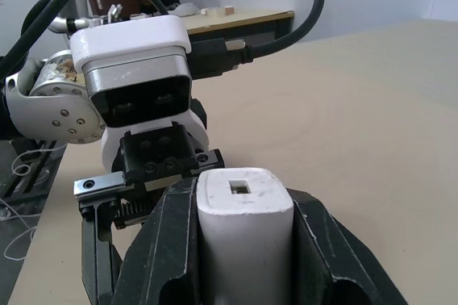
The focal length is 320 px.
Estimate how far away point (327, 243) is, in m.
0.064
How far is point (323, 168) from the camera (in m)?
0.246
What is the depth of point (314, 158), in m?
0.261
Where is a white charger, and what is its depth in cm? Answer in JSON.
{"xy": [245, 206], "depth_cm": 7.0}
